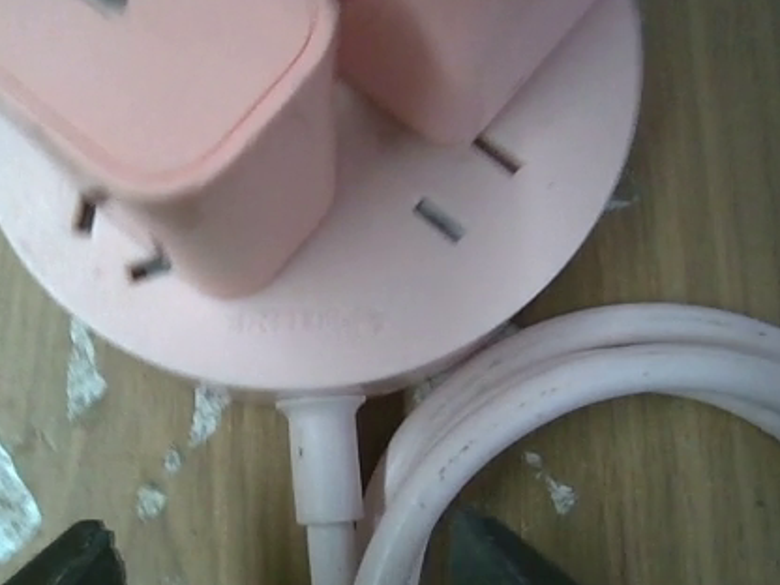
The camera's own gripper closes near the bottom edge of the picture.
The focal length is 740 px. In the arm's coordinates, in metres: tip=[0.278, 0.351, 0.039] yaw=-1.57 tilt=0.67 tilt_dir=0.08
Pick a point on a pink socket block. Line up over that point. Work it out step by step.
Pink socket block: pixel (128, 10)
Going straight down, the gripper lands at: (293, 547)
Gap right in the image: about -0.011 m
Gap up in the image: about 0.052 m
Image right, in the arm's axes = (cos(yaw), sin(yaw)) = (cos(-1.57), sin(-1.57)) = (0.001, -1.000)
Image up, in the arm's axes = (-sin(yaw), cos(yaw)) = (1.000, 0.001)
Move = gap right * image right + gap up * image up = -0.011 * (0.001, -1.000) + 0.052 * (1.000, 0.001) = (0.052, 0.011) m
Goal = tip + move = (0.278, 0.351) + (0.052, 0.011) = (0.330, 0.362) m
Distance to move = sqrt(0.052^2 + 0.011^2) = 0.053 m
Lined up to begin with (within 0.02 m)? 0.053 >= 0.02, so no
